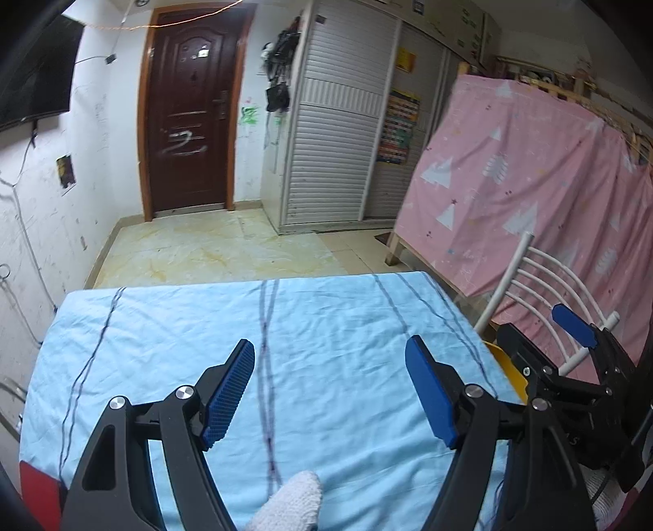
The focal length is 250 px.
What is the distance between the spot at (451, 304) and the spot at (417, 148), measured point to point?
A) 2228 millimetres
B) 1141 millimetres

A) 2228 millimetres

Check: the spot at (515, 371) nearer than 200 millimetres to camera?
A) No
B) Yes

A) No

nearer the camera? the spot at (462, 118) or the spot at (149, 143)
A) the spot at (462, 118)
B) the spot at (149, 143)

A) the spot at (462, 118)

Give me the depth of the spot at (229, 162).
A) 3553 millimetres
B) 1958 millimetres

B) 1958 millimetres

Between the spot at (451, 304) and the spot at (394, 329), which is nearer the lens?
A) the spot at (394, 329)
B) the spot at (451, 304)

A) the spot at (394, 329)

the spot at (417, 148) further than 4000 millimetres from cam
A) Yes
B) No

B) No

